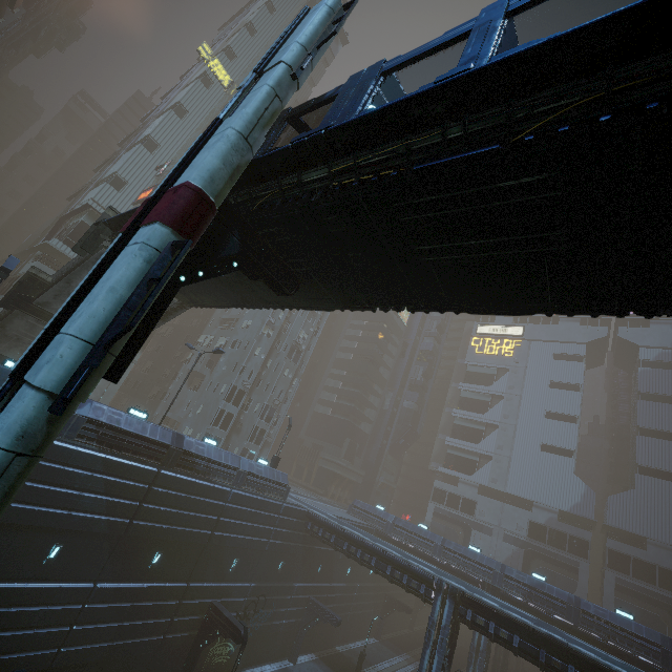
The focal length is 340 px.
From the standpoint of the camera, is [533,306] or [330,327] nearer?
[533,306]

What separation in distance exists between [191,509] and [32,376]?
1989 cm

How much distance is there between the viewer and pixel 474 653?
31.2 meters

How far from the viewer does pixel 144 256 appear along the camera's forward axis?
6.16 m

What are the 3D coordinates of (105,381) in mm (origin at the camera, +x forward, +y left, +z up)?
(34375, 23579, -4673)

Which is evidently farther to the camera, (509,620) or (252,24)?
(252,24)

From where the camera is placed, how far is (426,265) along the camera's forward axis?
7809 millimetres

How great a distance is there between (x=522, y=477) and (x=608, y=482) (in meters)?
34.5

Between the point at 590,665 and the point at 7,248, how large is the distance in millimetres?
101377

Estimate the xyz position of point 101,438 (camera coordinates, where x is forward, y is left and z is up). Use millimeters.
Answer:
(17797, 12430, -5422)

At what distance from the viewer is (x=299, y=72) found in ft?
27.8

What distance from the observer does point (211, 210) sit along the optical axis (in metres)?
7.10

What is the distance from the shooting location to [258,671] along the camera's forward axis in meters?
26.7

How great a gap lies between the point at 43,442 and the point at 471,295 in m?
8.79

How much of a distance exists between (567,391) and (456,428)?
20.9 m

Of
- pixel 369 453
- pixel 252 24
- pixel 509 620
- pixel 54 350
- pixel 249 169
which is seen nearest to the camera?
pixel 54 350

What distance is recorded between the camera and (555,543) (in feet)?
168

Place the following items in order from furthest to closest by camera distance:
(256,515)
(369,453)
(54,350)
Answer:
(369,453), (256,515), (54,350)

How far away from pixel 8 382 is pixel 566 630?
4288cm

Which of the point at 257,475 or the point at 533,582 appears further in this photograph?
the point at 533,582

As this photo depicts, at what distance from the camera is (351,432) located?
6225 centimetres

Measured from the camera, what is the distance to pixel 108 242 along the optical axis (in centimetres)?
1570

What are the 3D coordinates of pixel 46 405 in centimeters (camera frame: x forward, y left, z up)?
(520, 448, -108)
